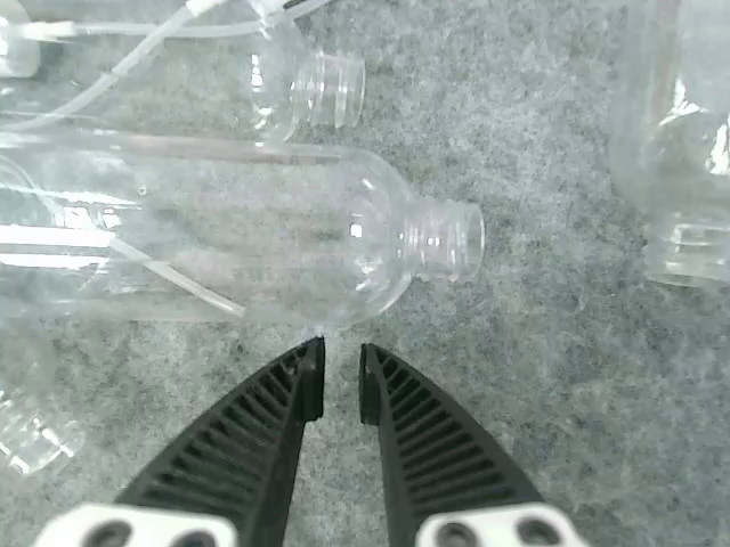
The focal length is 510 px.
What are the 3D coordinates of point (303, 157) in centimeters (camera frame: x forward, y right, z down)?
(15.6, -2.2, -3.5)

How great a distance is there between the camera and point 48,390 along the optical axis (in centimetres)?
14.8

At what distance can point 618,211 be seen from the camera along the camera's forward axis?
14.8 cm

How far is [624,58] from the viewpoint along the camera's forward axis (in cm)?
15.6

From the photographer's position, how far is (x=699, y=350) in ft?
0.457

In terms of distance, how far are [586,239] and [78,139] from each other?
6.14 inches

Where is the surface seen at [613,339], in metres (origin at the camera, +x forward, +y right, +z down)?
(0.141, 0.065, 0.018)

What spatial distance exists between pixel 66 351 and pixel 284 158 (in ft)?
0.279

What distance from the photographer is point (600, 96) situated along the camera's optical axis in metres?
0.155

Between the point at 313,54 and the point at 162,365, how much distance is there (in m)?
0.104

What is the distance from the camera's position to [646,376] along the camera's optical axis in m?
0.139

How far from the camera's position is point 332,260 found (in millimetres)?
148

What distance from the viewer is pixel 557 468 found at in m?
0.136

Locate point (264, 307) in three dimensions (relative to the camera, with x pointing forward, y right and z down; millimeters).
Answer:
(149, -33, 10)

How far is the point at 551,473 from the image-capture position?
5.33 inches

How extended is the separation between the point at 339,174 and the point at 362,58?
1.54 inches

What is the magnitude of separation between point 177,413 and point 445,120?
0.380ft

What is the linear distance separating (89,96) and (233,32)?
5.0 centimetres
